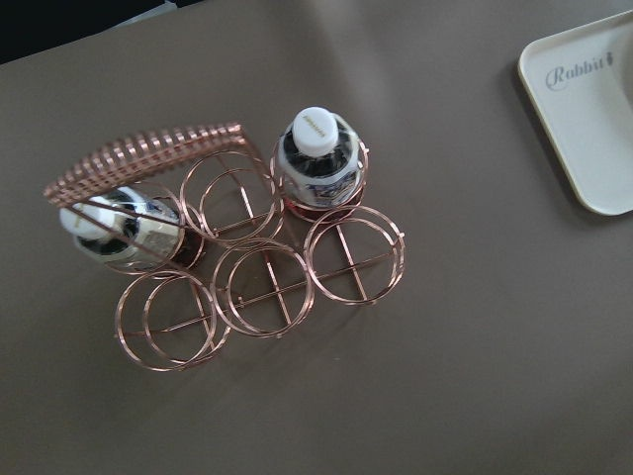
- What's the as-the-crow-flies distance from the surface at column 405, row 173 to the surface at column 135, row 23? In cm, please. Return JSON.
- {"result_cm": 38.2}
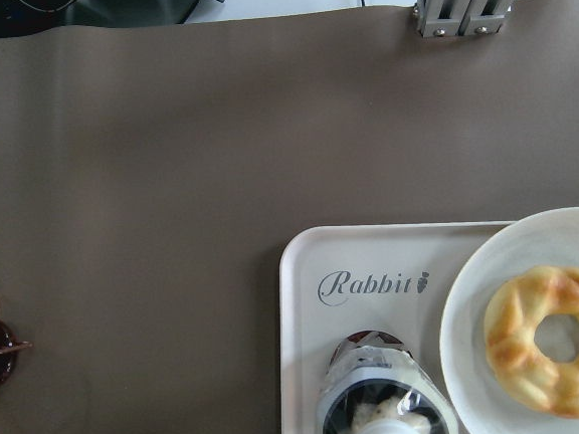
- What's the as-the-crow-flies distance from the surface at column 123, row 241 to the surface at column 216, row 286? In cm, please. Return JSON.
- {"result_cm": 9.4}
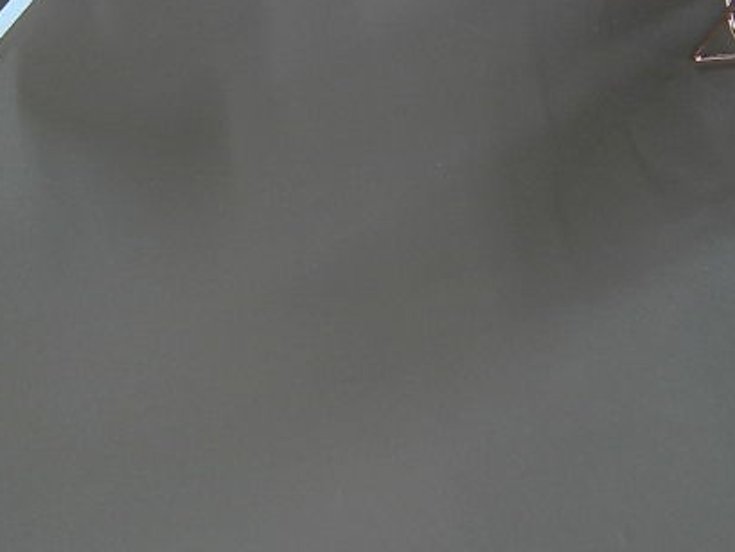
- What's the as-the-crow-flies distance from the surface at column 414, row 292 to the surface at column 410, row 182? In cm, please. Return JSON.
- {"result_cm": 5.9}
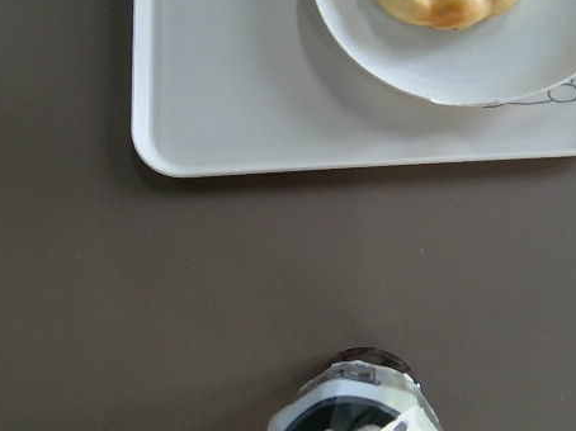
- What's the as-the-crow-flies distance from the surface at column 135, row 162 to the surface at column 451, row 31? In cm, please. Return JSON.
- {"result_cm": 21.7}
